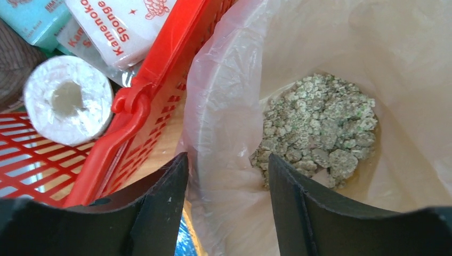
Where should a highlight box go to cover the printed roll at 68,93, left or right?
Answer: Left
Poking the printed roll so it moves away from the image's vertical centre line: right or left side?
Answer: Right
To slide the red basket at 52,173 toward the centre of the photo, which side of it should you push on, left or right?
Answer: Left
